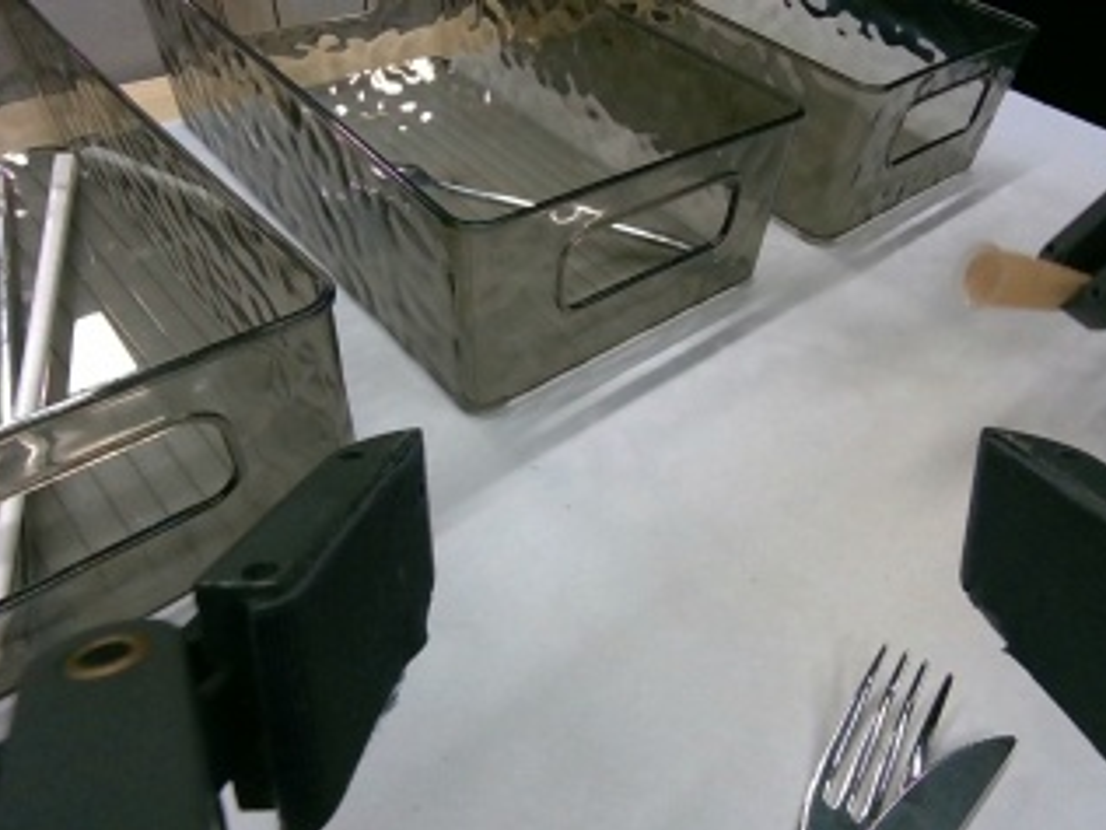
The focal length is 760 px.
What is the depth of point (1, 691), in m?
0.177
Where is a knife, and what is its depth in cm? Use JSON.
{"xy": [925, 807], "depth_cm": 18.6}
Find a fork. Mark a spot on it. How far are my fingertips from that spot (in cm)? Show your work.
Where the fingertips would meet: at (704, 471), depth ~ 11.4 cm
Fork: at (845, 796), depth ~ 18.9 cm
Forward = object depth - fingertip depth = 18.9 - 11.4 = 7.5 cm
Right of the fingertips ~ 4.2 cm
Down from the fingertips ~ 8.6 cm
Total distance = sqrt(forward**2 + right**2 + down**2) = sqrt(7.5**2 + 4.2**2 + 8.6**2) = 12.2 cm
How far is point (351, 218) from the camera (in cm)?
25.9
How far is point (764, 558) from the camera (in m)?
0.235
